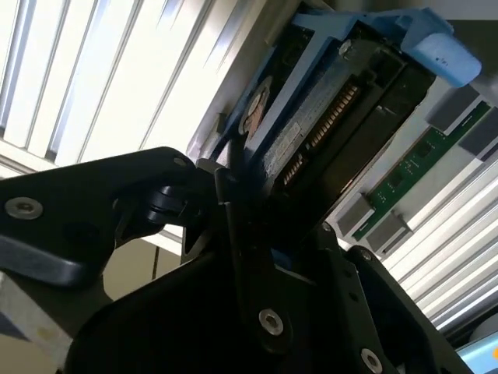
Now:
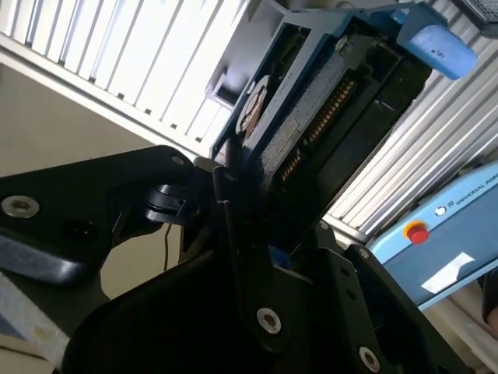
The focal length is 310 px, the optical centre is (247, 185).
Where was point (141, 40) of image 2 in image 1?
[73, 70]
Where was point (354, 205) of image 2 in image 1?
hidden
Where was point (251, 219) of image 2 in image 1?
on the gripper
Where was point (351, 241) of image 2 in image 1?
hidden
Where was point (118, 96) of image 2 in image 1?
[46, 157]
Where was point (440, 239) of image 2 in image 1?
out of view
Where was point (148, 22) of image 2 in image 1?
[82, 38]
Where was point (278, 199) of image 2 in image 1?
moved
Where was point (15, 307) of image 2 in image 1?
on the gripper
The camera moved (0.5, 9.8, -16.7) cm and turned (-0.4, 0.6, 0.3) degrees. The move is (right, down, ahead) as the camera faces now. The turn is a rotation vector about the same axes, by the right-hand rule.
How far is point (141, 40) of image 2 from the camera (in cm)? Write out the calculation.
Same point in image 1: (73, 70)
Lens distortion: small
With the camera's turn undone = (73, 70) rotated by (0.4, -0.6, -0.3) degrees = (68, 68)
Disparity in x = 68 - 141 = -73 px
Pixels from centre = 68 - 247 = -179 px
Depth = (focal length · move right - pixels from centre · move ahead) / disparity = (310 · 0.5 - (-179) · (-16.7)) / (-73) = (155 - 2989.3) / (-73) = -2834.3 / (-73) = 38.8 cm
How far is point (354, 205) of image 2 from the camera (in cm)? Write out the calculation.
Same point in image 1: hidden, so can't triangulate
Depth by eye ≈ 51.8 cm
